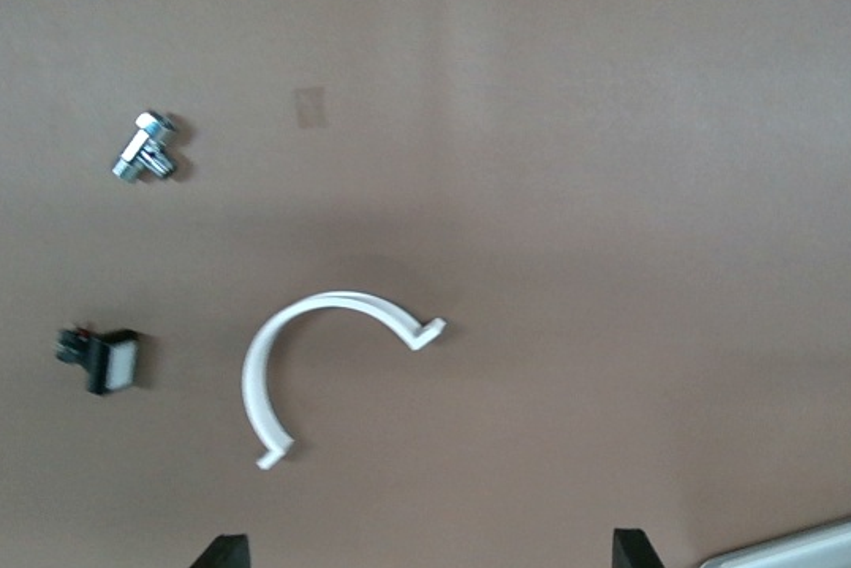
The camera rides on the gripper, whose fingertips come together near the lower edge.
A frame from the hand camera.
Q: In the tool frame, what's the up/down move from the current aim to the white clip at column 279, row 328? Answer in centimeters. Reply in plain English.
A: Roughly 2.0 cm up.
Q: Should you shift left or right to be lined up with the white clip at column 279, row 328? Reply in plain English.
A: That's left.
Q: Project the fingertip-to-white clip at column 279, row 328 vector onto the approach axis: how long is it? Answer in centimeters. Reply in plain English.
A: Roughly 33.7 cm ahead of the tips.
